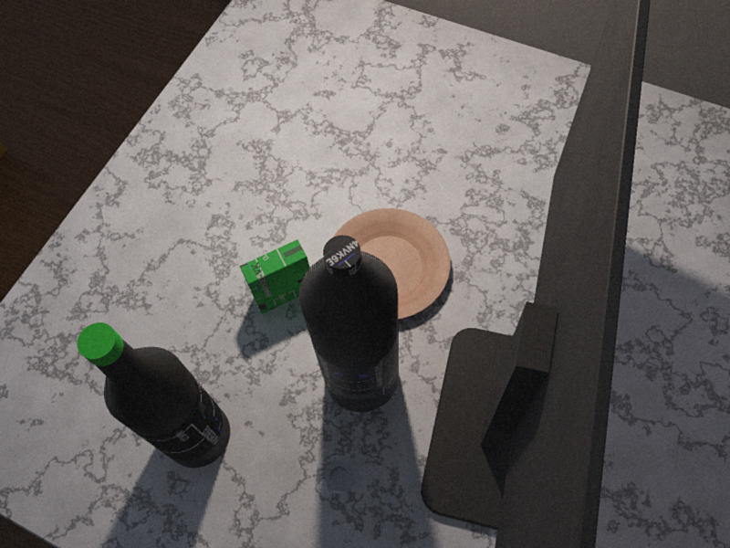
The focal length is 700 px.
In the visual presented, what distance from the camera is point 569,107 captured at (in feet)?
3.258

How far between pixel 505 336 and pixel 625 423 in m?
0.163

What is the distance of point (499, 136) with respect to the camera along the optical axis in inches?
38.44

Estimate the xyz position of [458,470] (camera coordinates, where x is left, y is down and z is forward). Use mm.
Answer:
(-102, 215, 768)

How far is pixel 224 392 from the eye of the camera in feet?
2.724

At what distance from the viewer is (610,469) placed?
2.528 feet

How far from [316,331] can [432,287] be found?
28.0cm

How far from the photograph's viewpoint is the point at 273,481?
2.564 ft

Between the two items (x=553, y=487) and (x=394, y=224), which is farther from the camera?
(x=394, y=224)

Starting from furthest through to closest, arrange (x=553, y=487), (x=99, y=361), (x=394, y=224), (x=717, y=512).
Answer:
1. (x=394, y=224)
2. (x=717, y=512)
3. (x=99, y=361)
4. (x=553, y=487)

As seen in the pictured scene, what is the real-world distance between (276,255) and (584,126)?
36.3cm

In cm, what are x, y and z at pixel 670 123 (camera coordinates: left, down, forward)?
(-42.3, -20.8, 97.3)

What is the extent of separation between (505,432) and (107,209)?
0.602 m

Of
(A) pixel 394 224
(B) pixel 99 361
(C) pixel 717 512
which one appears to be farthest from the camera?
(A) pixel 394 224

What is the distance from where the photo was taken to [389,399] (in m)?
0.815

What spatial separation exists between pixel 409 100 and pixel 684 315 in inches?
18.53

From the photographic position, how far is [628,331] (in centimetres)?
84.1

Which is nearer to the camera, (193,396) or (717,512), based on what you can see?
(193,396)

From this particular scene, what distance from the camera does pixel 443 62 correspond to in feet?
3.414

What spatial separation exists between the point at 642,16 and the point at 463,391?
0.462m

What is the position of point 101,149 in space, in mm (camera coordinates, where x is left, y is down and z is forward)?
(699, -331, 1863)

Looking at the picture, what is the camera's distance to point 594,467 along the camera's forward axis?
0.342 m

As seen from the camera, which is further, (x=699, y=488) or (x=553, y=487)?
(x=699, y=488)
